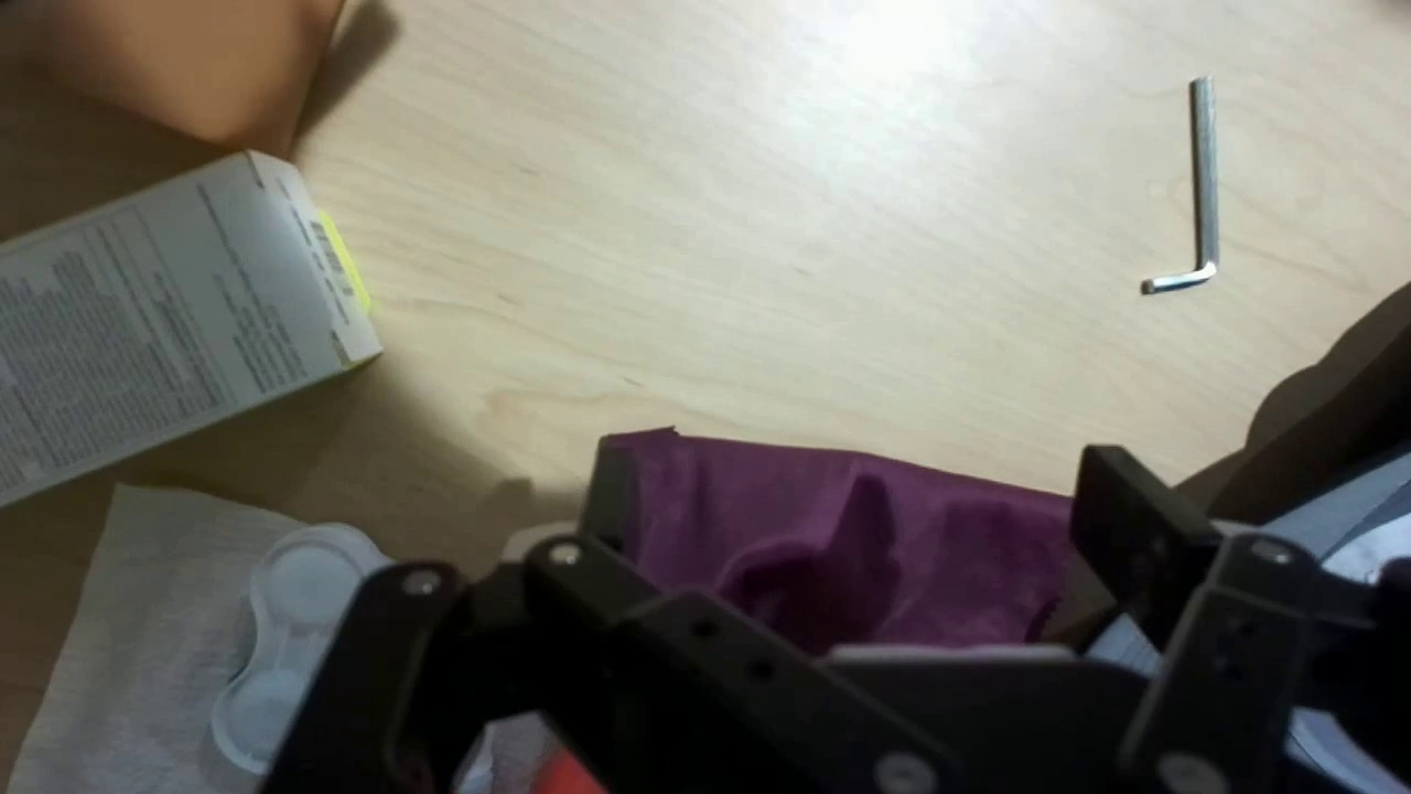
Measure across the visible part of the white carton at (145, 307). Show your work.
Physical span ≈ 5.0 cm
Edge pixels: (105, 205), (193, 429)
Span in pixels = √((193 - 105)² + (429 - 205)²) = 241 px
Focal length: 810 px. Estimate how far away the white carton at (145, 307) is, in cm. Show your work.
Distance from the camera = focal length × physical span / span in pixels = 810 × 5.0 / 241 = 16.8 cm
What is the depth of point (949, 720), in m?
0.085
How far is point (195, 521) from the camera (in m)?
0.210
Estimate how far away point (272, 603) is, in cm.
20.6
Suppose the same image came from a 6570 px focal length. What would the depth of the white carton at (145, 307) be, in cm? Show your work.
Distance from the camera = focal length × physical span / span in pixels = 6570 × 5.0 / 241 = 136.3 cm
